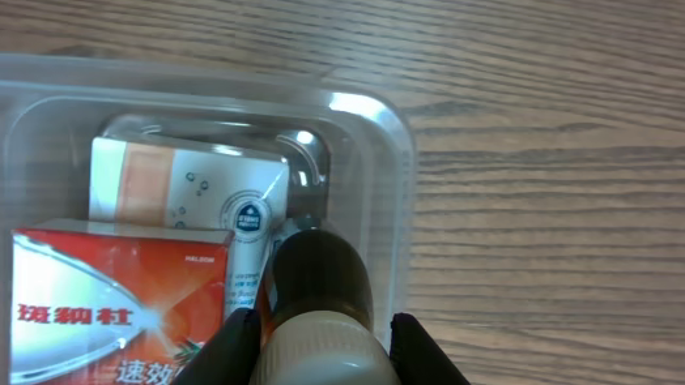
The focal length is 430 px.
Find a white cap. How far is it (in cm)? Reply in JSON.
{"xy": [323, 375], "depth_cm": 7.1}
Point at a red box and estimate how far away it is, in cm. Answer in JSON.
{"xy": [116, 300], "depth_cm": 14.3}
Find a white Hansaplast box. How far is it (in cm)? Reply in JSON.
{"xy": [169, 182], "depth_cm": 16.3}
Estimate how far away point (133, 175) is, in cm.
16.2
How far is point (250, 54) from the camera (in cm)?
20.4
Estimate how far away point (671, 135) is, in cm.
23.1
